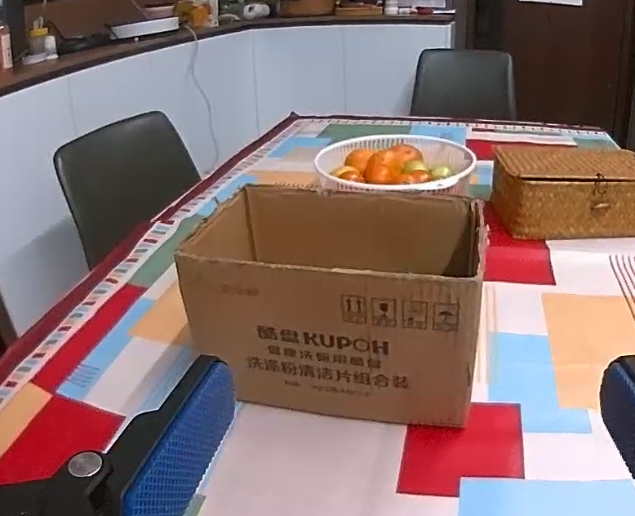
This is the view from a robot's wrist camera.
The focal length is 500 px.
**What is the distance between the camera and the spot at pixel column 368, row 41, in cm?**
196.1 cm

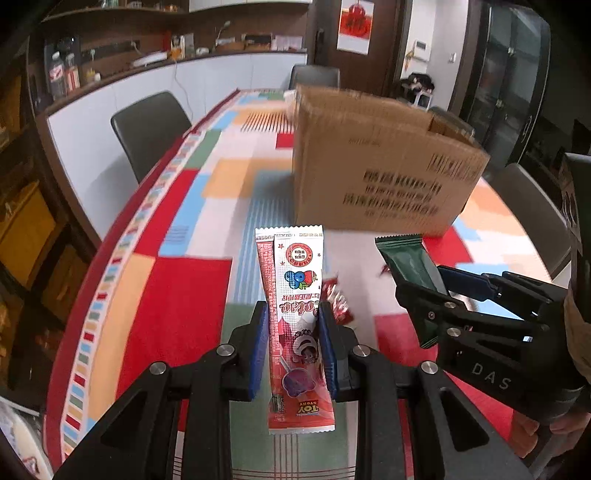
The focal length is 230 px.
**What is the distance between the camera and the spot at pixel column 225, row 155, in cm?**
40.0 cm

